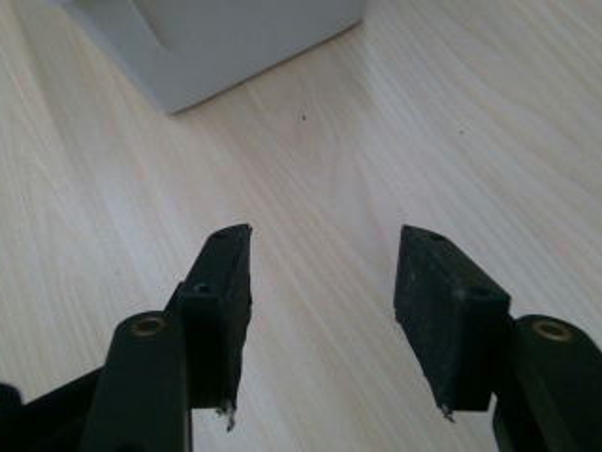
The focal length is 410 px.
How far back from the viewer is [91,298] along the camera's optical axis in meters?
0.248

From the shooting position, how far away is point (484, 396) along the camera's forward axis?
0.077 meters

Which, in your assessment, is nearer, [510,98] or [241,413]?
[241,413]

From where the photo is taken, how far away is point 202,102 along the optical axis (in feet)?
0.902

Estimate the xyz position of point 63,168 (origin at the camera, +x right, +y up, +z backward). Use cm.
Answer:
(-16.2, 3.9, -27.0)

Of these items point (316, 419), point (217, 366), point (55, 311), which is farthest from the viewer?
point (55, 311)

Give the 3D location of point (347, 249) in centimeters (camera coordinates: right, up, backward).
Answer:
(2.7, -1.4, -24.7)

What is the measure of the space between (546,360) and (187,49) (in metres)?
0.220

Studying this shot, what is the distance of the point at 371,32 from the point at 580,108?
13.9 cm

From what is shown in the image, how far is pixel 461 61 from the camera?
0.271 metres

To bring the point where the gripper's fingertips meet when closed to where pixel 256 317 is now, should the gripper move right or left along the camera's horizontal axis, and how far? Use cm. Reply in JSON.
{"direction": "left", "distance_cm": 3.0}

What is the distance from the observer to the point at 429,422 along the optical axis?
223 millimetres

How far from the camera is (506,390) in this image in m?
0.071

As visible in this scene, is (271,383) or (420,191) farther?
(420,191)

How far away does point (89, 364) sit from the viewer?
0.784ft

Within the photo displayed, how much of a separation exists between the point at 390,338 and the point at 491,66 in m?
0.185

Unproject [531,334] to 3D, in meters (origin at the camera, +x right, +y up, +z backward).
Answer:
(0.037, -0.017, -0.067)

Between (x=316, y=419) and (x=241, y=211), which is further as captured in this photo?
(x=241, y=211)

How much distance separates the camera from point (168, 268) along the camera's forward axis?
0.821 ft

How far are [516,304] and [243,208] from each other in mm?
168

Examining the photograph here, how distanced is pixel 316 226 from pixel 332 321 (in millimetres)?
57

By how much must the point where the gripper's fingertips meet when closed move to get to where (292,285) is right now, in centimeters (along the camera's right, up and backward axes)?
(-0.9, -2.7, -13.1)

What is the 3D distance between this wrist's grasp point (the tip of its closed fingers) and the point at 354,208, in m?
0.144

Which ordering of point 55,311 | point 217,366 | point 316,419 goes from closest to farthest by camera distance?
point 217,366
point 316,419
point 55,311

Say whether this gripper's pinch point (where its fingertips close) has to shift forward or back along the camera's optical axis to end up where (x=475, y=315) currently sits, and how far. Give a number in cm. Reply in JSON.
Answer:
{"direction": "back", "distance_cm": 4.0}

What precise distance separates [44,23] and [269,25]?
0.631 ft

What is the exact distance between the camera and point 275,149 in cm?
26.4
